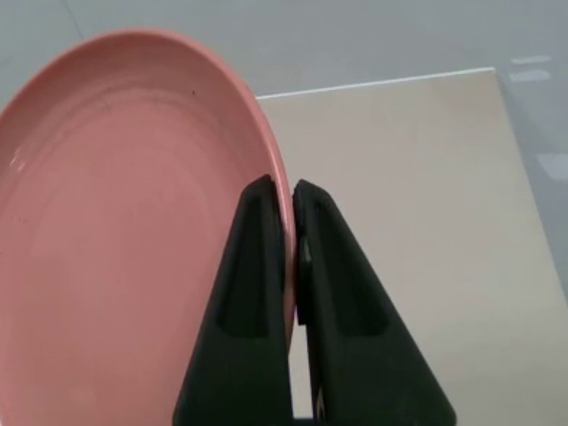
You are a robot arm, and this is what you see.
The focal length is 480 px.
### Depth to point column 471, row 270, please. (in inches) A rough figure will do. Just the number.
15

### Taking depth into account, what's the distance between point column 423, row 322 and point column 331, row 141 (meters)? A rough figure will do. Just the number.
0.26

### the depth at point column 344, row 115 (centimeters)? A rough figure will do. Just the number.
59

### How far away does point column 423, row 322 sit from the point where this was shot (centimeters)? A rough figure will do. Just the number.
36

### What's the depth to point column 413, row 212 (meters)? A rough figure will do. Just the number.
0.45

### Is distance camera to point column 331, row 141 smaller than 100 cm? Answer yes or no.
Yes

